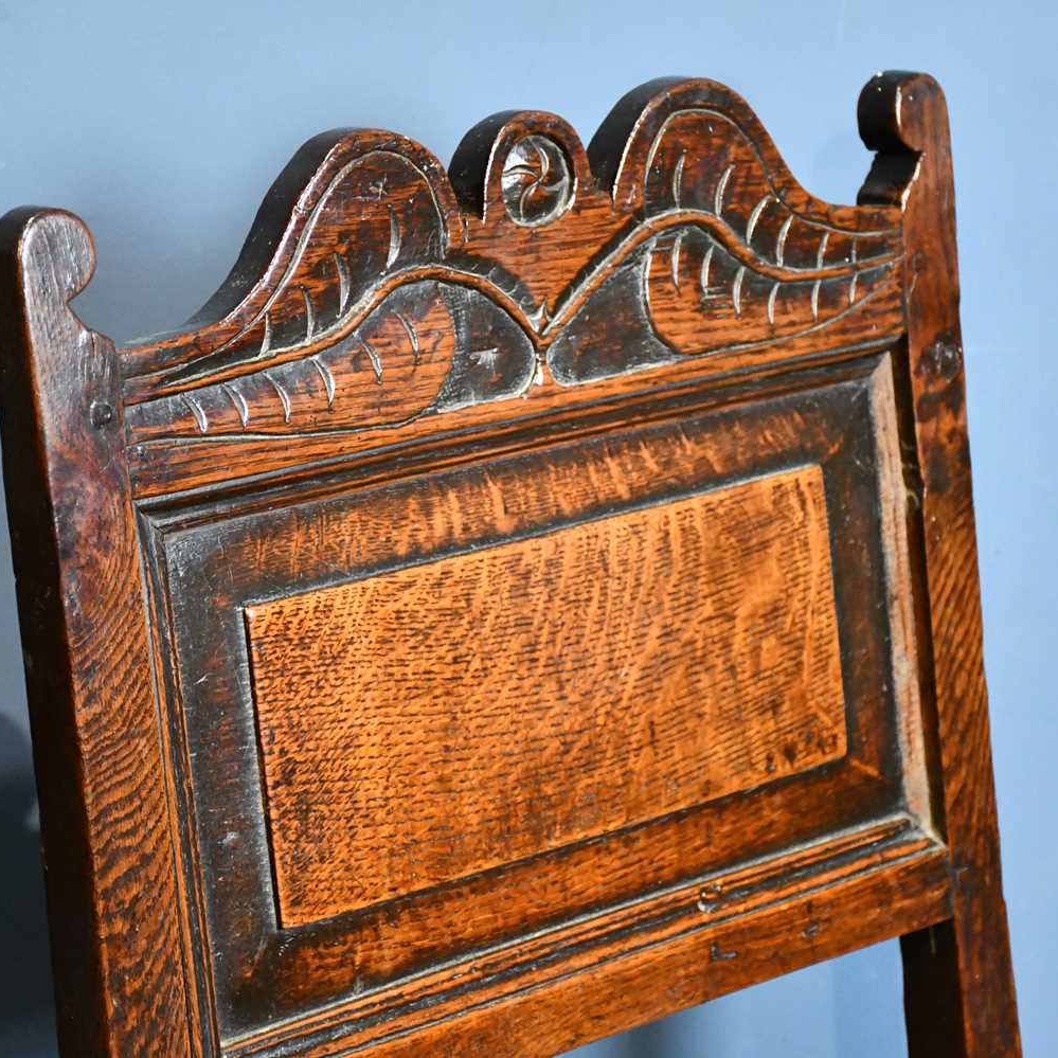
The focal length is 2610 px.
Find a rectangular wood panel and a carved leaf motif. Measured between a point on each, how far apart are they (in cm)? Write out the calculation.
Rectangular wood panel: at (541, 689), depth ≈ 124.3 cm
Carved leaf motif: at (362, 374), depth ≈ 118.8 cm
Offset in the image plane ≈ 16.9 cm
Depth offset = 124.3 - 118.8 = 5.5 cm
Total distance = sqrt(offset in the image plane^2 + depth offset^2) = sqrt(16.9^2 + 5.5^2) = 17.8 cm
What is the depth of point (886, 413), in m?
1.377
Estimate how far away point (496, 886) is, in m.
1.243
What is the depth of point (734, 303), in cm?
130.2
